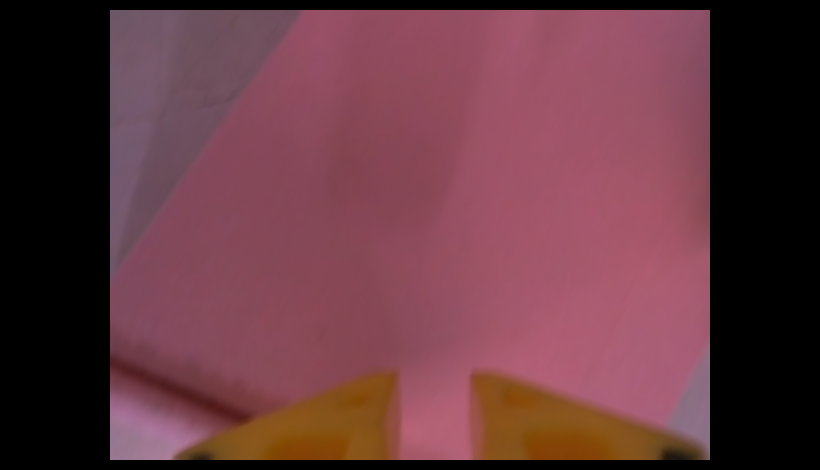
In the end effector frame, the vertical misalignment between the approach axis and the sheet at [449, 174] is 1.2 inches up.
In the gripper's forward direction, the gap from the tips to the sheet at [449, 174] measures 1.3 inches.
